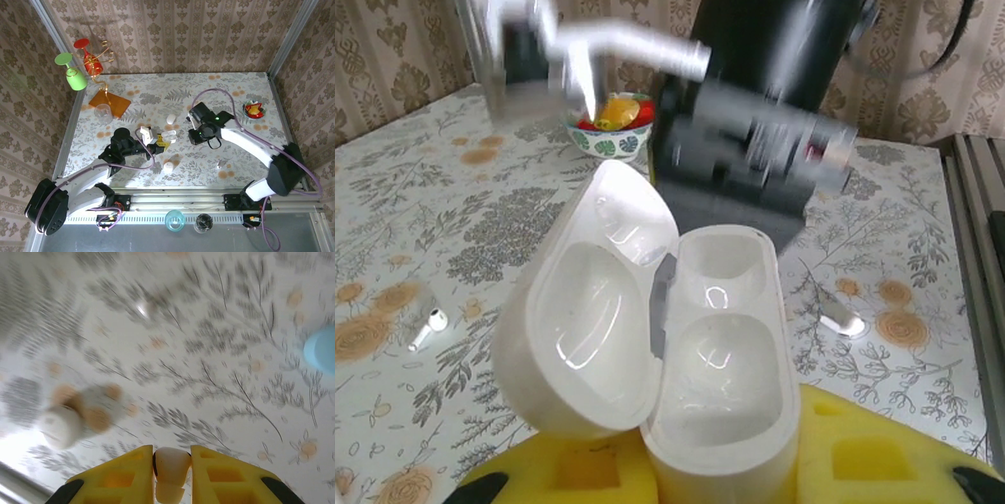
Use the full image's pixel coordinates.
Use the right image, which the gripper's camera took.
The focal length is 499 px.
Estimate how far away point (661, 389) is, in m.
0.066
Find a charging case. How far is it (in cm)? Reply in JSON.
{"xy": [717, 385], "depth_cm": 6.9}
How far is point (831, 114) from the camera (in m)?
0.714
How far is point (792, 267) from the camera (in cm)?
43.7
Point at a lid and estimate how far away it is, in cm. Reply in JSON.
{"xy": [584, 309], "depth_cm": 6.8}
